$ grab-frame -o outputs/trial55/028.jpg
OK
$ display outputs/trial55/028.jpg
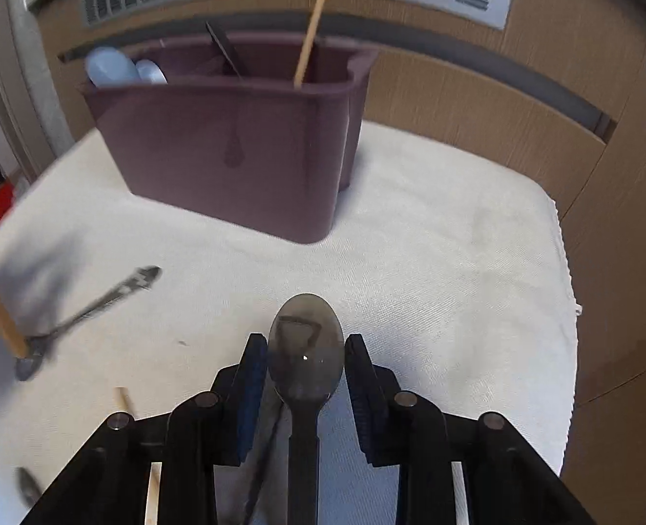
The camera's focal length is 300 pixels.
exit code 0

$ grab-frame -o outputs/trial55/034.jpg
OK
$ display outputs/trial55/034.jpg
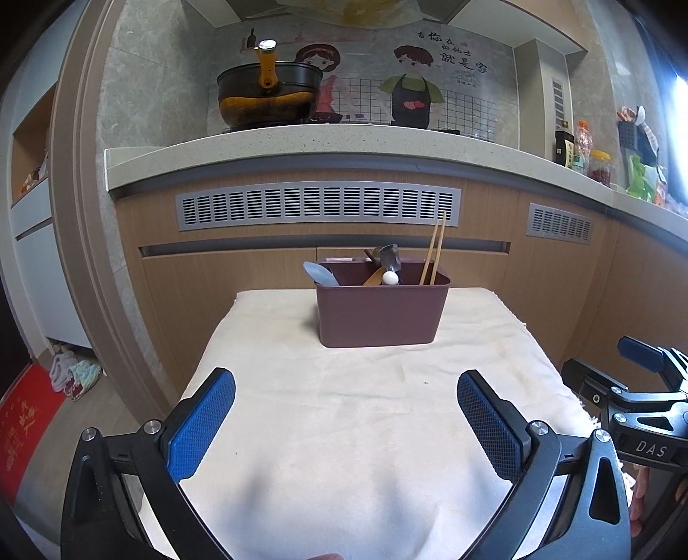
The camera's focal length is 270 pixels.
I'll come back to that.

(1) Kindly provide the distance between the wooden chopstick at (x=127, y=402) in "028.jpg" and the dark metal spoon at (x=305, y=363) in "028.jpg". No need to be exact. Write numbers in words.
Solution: Four inches
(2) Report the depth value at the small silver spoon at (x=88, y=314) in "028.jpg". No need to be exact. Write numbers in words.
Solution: Six inches
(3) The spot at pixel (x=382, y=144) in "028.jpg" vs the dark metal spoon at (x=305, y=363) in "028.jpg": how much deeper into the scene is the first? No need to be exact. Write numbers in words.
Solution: Six inches
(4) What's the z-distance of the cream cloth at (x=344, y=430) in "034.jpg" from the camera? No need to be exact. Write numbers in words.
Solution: Ten inches
